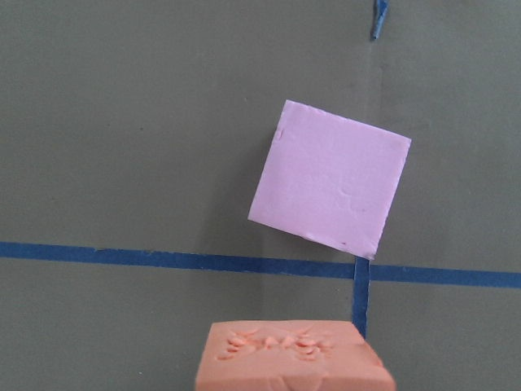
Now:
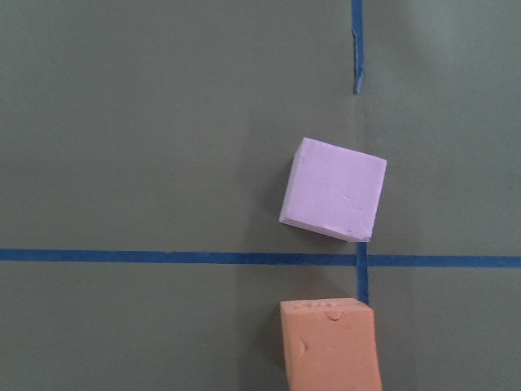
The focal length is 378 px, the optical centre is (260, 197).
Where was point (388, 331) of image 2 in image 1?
[389, 368]
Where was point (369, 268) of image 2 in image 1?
[371, 283]
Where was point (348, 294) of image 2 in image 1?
[338, 316]
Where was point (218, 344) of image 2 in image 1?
[161, 372]
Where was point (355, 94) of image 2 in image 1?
[372, 39]
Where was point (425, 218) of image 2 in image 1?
[454, 220]
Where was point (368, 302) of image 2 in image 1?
[364, 329]
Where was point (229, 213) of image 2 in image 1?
[184, 199]
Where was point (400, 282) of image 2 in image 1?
[412, 305]
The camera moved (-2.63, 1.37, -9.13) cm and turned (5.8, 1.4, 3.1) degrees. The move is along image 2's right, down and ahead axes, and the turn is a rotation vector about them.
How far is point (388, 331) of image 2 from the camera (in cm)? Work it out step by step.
In image 1: (389, 368)
Lens distortion: small
Without the rotation = (389, 368) rotated by (-5.8, -1.4, -3.1) degrees = (396, 407)
Disparity in y = 407 - 331 = 76 px
Pixels from centre = 407 - 197 = 210 px
Depth = (focal length · move down - pixels from centre · move ahead) / disparity = (378 · 1.37 - 210 · (-9.13)) / 76 = (517.86 - (-1917.3)) / 76 = 2435.16 / 76 = 32.0 cm
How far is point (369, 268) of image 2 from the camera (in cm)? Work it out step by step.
In image 1: (371, 283)
Lens distortion: small
Without the rotation = (371, 283) rotated by (-5.8, -1.4, -3.1) degrees = (370, 317)
Disparity in y = 317 - 268 = 49 px
Pixels from centre = 317 - 197 = 120 px
Depth = (focal length · move down - pixels from centre · move ahead) / disparity = (378 · 1.37 - 120 · (-9.13)) / 49 = (517.86 - (-1095.6)) / 49 = 1613.46 / 49 = 32.9 cm
